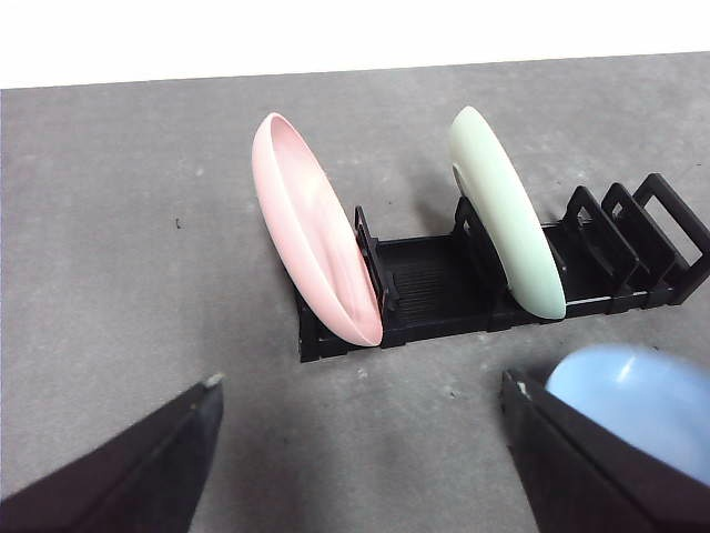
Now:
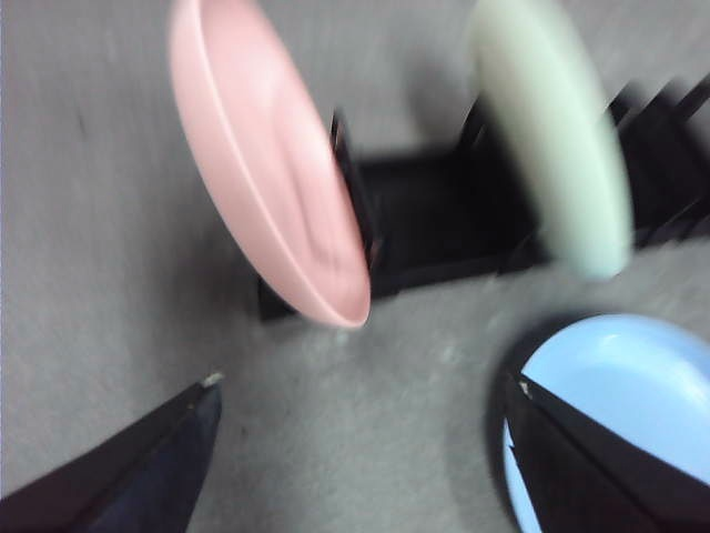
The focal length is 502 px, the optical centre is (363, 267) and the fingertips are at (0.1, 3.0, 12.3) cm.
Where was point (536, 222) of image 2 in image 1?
[504, 283]
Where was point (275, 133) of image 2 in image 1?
[315, 224]
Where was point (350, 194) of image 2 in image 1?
[367, 266]
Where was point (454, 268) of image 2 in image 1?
[450, 323]
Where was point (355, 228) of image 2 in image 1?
[371, 289]
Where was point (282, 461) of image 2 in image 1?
[313, 464]
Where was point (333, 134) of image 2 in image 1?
[355, 224]
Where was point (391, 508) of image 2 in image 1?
[400, 505]
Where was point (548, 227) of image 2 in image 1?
[510, 283]
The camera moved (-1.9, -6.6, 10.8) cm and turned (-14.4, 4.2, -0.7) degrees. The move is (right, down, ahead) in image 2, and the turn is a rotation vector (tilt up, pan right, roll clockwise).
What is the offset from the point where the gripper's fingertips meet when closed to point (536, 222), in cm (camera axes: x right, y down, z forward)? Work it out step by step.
Same point in image 1: (504, 283)
Lens distortion: small
With the camera's turn undone = (504, 283) rotated by (14.4, -4.2, 0.7) degrees = (468, 157)
Shift in x = 468 − 536 = -68 px
Pixels from centre = 468 − 363 = 105 px
Depth = (focal length × move right − pixels from centre × move ahead) ÷ shift = (502 × (-1.9) − 105 × 10.8) ÷ (-68) = (-953.8 − 1134) ÷ (-68) = -2087.8 ÷ (-68) = 30.7 cm
Right of the camera = (x − centre x) × depth ÷ focal length = (536 − 363) × 30.7 ÷ 502 = 10.6 cm
Down from the camera = (y − centre y) × depth ÷ focal length = (222 − 267) × 30.7 ÷ 502 = -2.8 cm
Offset = (right, down, depth) − fingertips = (10.6, -2.8, 30.7) − (0.1, 3.0, 12.3) = (10.5, -5.8, 18.4) cm
Between the fingers? no
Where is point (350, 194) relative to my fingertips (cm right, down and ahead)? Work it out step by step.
Same point in image 1: (367, 266)
Lens distortion: small
With the camera's turn undone = (367, 266) rotated by (14.4, -4.2, 0.7) degrees = (330, 137)
Shift in y = 137 − 194 = -57 px
Pixels from centre = 137 − 267 = -130 px
Depth = (focal length × move down − pixels from centre × move ahead) ÷ shift = (502 × (-6.6) − (-130) × 10.8) ÷ (-57) = (-3313.2 − (-1404)) ÷ (-57) = -1909.2 ÷ (-57) = 33.5 cm
Right of the camera = (x − centre x) × depth ÷ focal length = (350 − 363) × 33.5 ÷ 502 = -0.9 cm
Down from the camera = (y − centre y) × depth ÷ focal length = (194 − 267) × 33.5 ÷ 502 = -4.9 cm
Offset = (right, down, depth) − fingertips = (-0.9, -4.9, 33.5) − (0.1, 3.0, 12.3) = (-1.0, -7.9, 21.2) cm
Between the fingers? no
